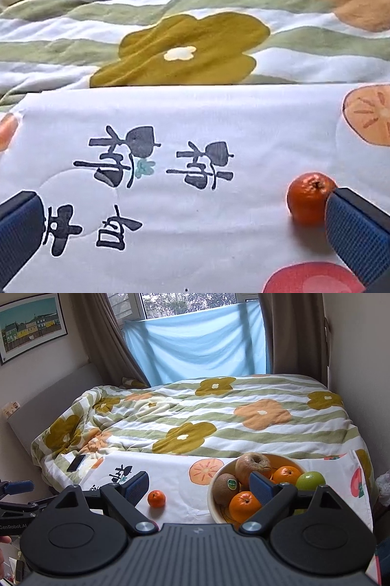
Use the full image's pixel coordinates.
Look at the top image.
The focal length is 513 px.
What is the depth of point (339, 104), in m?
0.447
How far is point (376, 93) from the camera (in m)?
0.453
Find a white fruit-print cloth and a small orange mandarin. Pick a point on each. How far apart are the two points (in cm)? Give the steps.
White fruit-print cloth: pixel (193, 127), depth ~ 44.2 cm
Small orange mandarin: pixel (310, 197), depth ~ 33.9 cm
Difference in the image plane ~ 8.8 cm
Depth difference = 44.2 - 33.9 = 10.3 cm
Total distance = sqrt(difference in the image plane**2 + depth difference**2) = sqrt(8.8**2 + 10.3**2) = 13.5 cm
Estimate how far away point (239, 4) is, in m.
0.924
